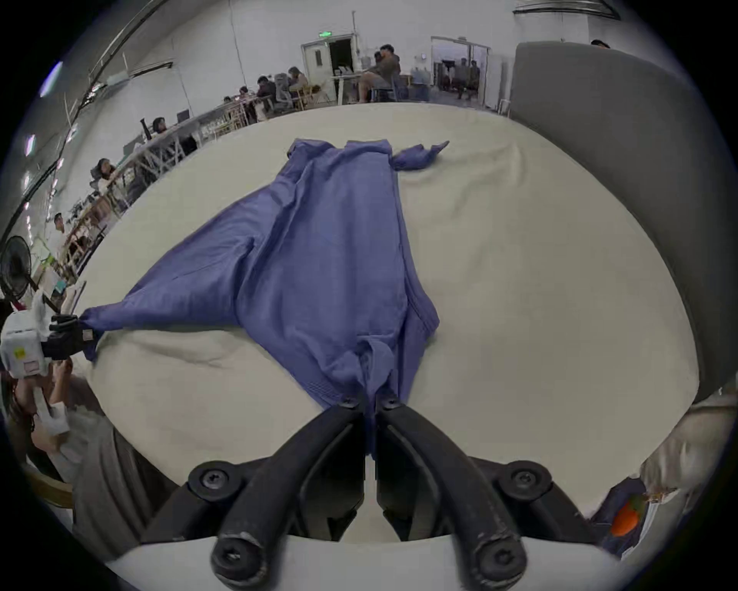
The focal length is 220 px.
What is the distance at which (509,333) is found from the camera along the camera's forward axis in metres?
0.144

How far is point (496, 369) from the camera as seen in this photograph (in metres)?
0.131

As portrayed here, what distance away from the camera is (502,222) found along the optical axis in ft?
0.720

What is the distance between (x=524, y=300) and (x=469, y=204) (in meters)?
0.145

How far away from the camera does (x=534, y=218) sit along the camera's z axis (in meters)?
0.225

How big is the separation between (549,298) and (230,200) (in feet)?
1.539

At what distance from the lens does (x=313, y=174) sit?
246mm

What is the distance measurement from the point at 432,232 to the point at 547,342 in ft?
0.490

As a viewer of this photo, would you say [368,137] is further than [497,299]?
Yes

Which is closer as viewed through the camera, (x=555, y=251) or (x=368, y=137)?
(x=555, y=251)

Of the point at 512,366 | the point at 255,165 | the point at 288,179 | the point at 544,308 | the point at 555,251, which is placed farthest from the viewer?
the point at 255,165

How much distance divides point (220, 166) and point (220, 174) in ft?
0.372

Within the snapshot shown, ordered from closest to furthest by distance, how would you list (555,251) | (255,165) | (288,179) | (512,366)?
1. (512,366)
2. (555,251)
3. (288,179)
4. (255,165)

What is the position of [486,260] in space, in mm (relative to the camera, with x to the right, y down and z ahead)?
(112, -34, 187)

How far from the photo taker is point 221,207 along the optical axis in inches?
11.78

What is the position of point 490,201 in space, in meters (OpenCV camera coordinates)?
(0.161, -0.125, 0.244)

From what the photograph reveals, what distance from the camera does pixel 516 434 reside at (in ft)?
0.346

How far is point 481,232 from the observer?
0.686ft

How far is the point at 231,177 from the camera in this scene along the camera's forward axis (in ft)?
1.267

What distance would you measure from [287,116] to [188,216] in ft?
3.522

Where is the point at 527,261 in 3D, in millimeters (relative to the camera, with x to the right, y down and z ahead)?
(163, -35, 184)

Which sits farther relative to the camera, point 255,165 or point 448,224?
point 255,165

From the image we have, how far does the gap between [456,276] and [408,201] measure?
4.55 inches
